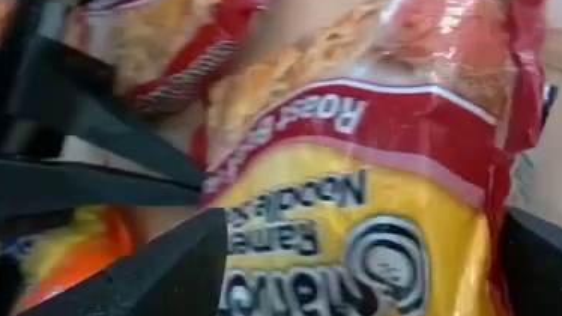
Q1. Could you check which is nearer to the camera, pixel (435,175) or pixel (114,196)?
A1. Pixel (435,175), it seems.

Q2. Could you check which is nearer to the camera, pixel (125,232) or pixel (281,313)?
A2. Pixel (281,313), it seems.

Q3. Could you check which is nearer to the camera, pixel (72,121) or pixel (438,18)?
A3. Pixel (438,18), it seems.

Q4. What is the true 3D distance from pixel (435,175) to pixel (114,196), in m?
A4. Best guess: 0.129 metres.

